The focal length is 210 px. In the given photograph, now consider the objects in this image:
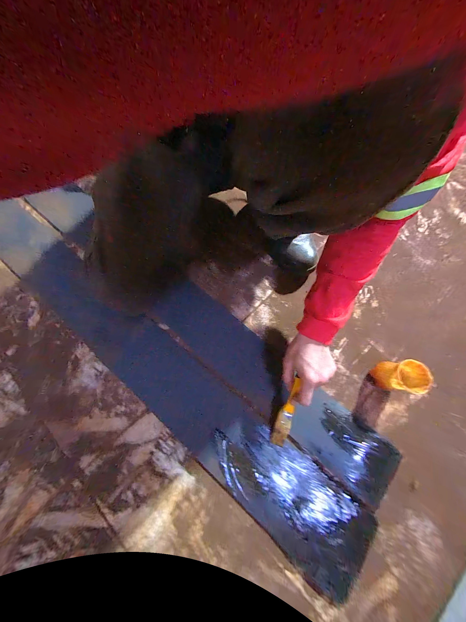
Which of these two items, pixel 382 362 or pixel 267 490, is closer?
pixel 267 490

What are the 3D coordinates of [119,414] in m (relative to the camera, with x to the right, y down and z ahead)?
(-0.223, 0.204, 0.406)

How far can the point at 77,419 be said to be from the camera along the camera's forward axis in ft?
1.320

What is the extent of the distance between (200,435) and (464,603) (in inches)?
19.91

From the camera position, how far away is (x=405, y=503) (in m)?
0.381

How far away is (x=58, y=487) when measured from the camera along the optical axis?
368mm

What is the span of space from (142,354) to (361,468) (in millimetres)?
485

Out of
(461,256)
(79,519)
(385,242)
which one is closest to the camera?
(385,242)

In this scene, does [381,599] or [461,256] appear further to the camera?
[461,256]

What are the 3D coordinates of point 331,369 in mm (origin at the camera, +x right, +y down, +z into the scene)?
(168, 100, 353)

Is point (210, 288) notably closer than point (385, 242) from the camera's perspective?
No

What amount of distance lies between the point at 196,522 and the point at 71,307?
19.58 inches

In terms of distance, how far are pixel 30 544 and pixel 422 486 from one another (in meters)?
0.697

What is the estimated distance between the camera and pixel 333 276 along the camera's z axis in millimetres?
343

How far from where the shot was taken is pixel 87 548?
1.128 ft

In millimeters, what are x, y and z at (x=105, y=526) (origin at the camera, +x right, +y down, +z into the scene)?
(-220, 369, 354)

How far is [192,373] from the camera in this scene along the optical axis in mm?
447

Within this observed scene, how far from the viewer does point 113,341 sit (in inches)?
17.71

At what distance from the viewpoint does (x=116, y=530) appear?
35.2 centimetres

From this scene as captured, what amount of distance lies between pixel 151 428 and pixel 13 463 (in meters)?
0.248

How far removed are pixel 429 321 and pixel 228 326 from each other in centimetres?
49.4

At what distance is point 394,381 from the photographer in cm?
38.1

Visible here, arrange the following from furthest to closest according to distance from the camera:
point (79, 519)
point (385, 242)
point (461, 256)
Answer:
point (461, 256), point (79, 519), point (385, 242)
